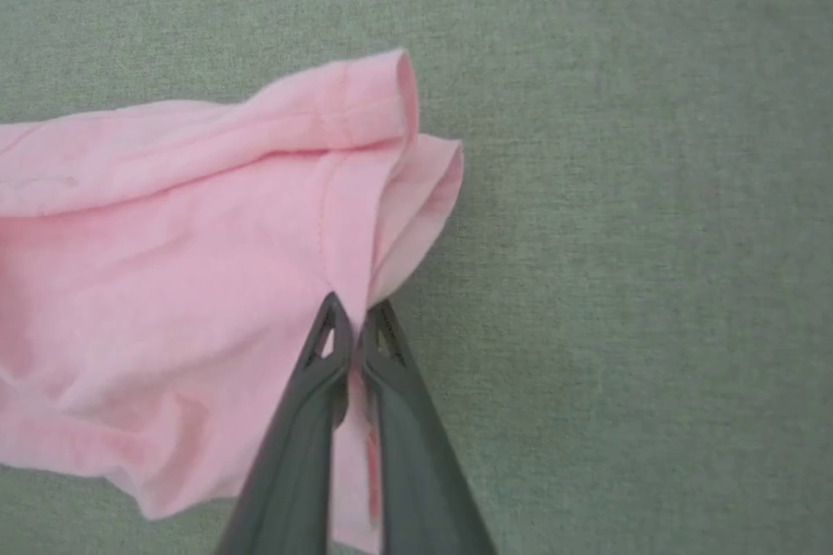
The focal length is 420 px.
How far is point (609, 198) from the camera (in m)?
0.142
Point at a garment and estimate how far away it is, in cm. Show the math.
Position in the image: (115, 285)
Edge pixels: (115, 110), (174, 511)
Size in the image = sqrt((174 - 115)^2 + (511 - 110)^2) = 405 px
True size ≈ 15.8 cm
Depth = focal length * true size / size in the image = 420 * 15.8 / 405 = 16.4 cm
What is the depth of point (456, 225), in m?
0.149
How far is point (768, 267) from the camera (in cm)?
12.9
